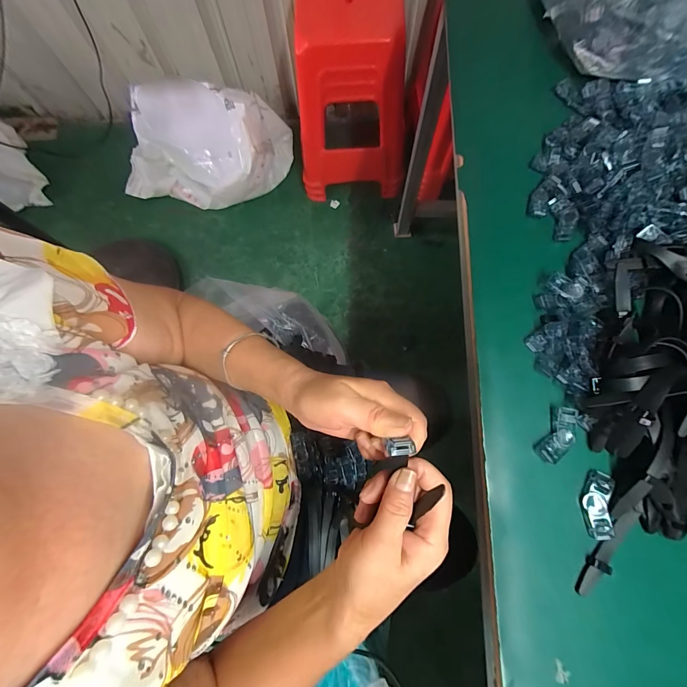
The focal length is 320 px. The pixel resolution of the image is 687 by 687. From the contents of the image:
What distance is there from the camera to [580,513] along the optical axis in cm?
31.4

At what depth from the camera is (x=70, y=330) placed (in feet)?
0.700

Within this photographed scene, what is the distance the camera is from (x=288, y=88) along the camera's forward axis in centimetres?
129.4

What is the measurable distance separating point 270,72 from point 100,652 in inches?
66.32

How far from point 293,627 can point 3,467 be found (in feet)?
0.751

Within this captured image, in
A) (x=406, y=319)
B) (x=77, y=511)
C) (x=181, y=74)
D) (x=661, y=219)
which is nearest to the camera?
(x=77, y=511)

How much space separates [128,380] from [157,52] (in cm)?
166.6

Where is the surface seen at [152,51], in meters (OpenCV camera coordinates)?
(-0.743, -1.136, 1.257)

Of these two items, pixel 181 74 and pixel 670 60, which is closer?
pixel 670 60

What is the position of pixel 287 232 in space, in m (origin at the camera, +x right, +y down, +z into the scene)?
(-0.224, -0.439, 1.285)

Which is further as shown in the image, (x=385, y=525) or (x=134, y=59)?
(x=134, y=59)

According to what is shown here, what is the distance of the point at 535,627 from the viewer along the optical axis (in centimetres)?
29.2

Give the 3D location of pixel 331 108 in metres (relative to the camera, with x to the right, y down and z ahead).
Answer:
(-0.053, -1.058, 1.459)

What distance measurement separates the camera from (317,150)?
1.127 metres

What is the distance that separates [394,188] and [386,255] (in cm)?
25.3

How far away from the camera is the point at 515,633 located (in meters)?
0.290

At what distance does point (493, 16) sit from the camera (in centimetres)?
65.8

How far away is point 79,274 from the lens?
24.0cm

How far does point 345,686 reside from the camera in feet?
2.045

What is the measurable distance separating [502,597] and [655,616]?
144 millimetres

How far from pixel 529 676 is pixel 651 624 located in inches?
4.94

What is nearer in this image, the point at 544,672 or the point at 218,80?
the point at 544,672

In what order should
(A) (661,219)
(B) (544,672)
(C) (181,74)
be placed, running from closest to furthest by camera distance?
(B) (544,672) → (A) (661,219) → (C) (181,74)
